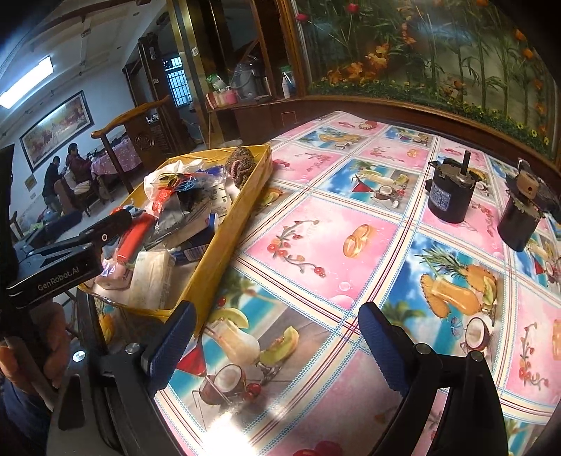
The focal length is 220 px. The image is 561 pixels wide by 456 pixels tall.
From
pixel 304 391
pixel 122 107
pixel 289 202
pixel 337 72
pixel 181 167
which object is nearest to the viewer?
pixel 304 391

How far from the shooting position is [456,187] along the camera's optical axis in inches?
6.89

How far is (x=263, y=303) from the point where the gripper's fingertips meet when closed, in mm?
61

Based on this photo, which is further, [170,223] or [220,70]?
[220,70]

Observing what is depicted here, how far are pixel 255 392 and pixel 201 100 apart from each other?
2493mm

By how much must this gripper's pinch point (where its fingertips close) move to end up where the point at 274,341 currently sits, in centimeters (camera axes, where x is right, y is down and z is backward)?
(-0.3, 4.2, -2.9)

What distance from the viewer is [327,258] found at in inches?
8.26

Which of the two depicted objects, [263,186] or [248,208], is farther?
[263,186]

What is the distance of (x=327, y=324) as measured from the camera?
0.524 feet

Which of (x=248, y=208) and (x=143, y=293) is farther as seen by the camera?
(x=248, y=208)

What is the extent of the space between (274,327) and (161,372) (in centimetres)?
11.5

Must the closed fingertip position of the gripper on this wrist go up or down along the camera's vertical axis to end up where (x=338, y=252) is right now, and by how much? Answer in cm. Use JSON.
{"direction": "up", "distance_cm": 2.6}

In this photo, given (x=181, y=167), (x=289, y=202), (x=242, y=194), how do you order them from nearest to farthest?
(x=242, y=194)
(x=289, y=202)
(x=181, y=167)

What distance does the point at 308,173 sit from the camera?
13.51 inches

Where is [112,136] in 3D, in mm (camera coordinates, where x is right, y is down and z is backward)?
(-3570, -2292, -3226)

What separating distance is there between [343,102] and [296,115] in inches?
15.33

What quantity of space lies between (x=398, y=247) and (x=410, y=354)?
0.16m

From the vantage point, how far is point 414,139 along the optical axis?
41.3cm

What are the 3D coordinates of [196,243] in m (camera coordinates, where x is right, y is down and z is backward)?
(-0.086, 0.001, -0.221)

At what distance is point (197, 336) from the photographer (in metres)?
0.17

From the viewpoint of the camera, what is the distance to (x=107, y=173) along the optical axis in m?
2.53

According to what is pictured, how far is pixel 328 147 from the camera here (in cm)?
41.6

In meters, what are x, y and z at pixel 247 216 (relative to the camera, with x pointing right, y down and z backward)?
(-0.037, -0.032, -0.265)

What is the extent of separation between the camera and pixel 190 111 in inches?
139.56

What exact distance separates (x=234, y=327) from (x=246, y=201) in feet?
0.49

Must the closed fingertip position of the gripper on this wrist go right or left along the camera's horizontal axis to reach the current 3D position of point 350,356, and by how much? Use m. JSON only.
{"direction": "right", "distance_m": 0.053}

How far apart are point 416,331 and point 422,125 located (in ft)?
4.11
